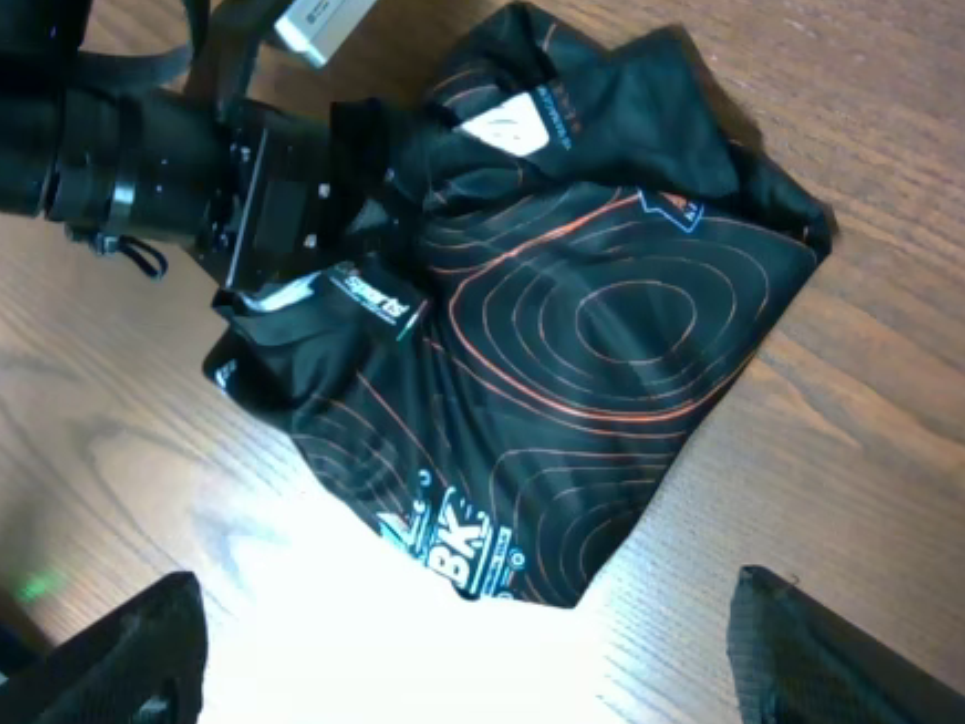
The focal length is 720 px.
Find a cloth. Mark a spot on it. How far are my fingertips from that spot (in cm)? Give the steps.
Where the fingertips would meet: pixel (461, 628), depth ≈ 9.5 cm
Cloth: pixel (605, 246), depth ≈ 31.4 cm
Ahead = object depth − fingertip depth = 31.4 − 9.5 = 21.9 cm
Right of the fingertips ≈ 6.2 cm
Down from the fingertips ≈ -8.6 cm
Straight-line distance = √(ahead² + right² + down²) = √(21.9² + 6.2² + (-8.6)²) = 24.3 cm
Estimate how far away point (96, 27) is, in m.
0.399
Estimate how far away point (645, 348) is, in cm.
31.2
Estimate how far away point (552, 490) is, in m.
0.338
